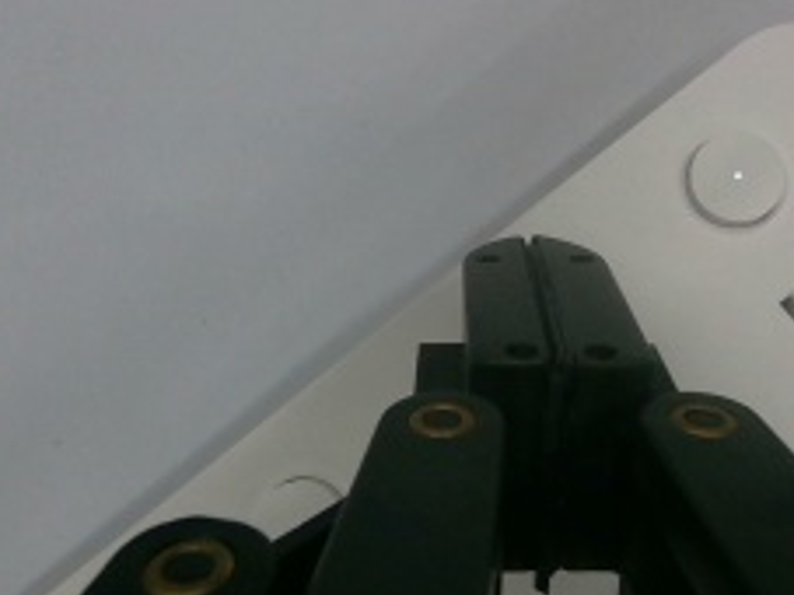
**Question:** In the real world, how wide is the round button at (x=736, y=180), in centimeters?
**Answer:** 1.5 centimeters.

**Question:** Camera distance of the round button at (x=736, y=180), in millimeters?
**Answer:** 117 millimeters.

